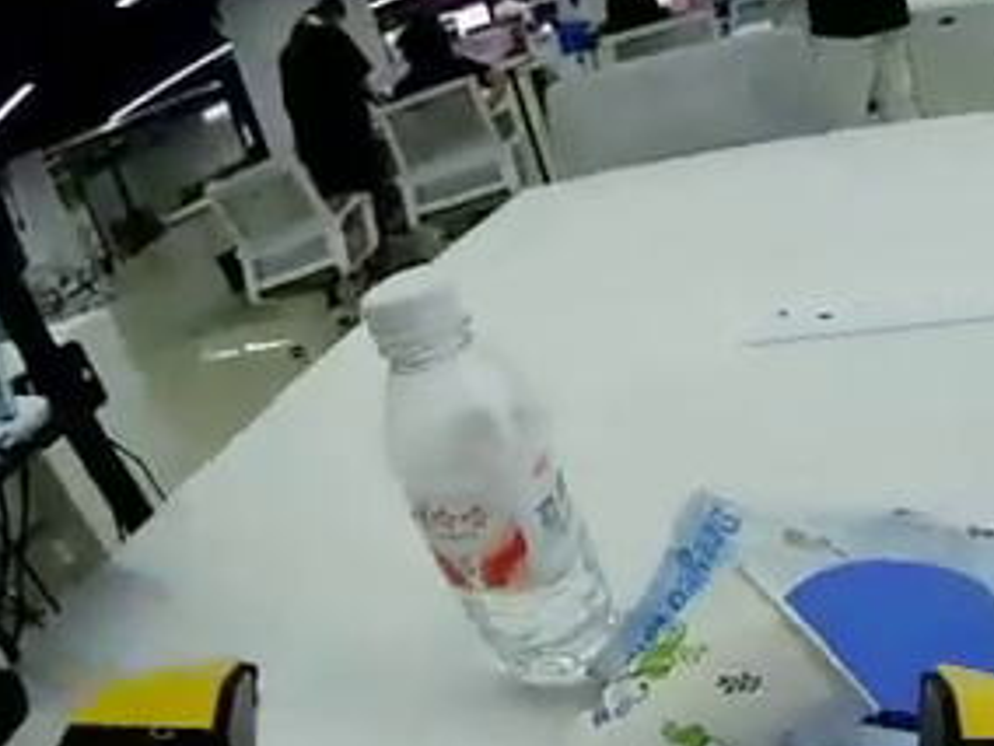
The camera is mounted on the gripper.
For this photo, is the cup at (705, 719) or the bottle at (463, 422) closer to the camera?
The cup.

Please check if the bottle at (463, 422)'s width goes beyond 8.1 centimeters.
No.

